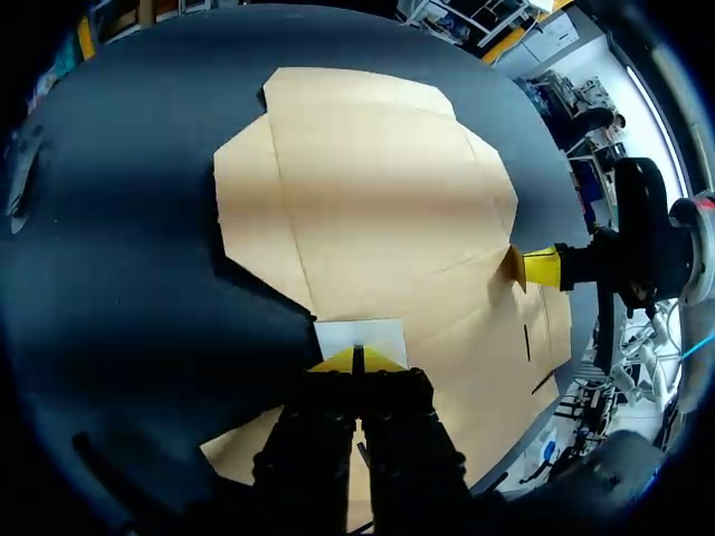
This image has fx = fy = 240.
(1) which is deeper the surface at (392, 365) or the surface at (396, 139)
A: the surface at (392, 365)
B: the surface at (396, 139)
Solution: B
(2) Measure how much further back the surface at (450, 92) is relative to the cardboard seen at (381, 202).
A: 117 millimetres
B: 45 millimetres
C: 73 millimetres
Solution: C
(3) Find out if the surface at (287, 109) is farther than 200 millimetres from the camera
A: Yes
B: No
Solution: B
(4) How far does the camera sit from the surface at (459, 96)?
A: 221 millimetres
B: 420 millimetres
C: 798 millimetres
D: 1516 millimetres
Solution: A
(5) Which object lies further away from the lens, the surface at (429, 112) or the surface at (398, 247)?
A: the surface at (398, 247)
B: the surface at (429, 112)
Solution: B
(6) What is the distance between the surface at (459, 96) and the cardboard seen at (381, 202), measured point to point?
A: 110 millimetres
B: 844 millimetres
C: 217 millimetres
D: 428 millimetres
Solution: C
